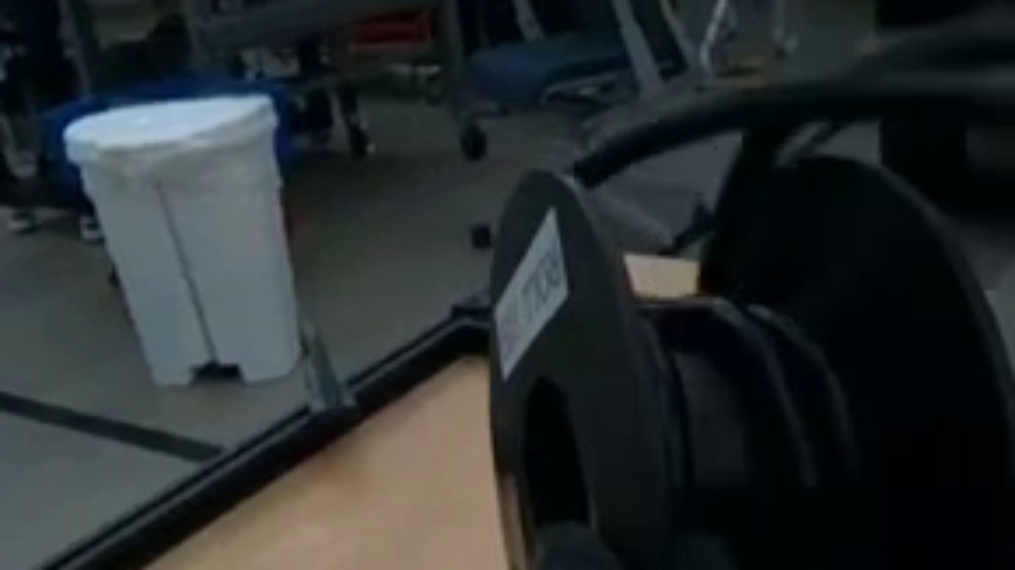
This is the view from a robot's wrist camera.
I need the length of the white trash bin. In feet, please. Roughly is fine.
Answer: About 2 ft.
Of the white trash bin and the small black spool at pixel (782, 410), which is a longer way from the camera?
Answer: The white trash bin.
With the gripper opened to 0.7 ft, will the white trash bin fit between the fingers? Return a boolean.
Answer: False
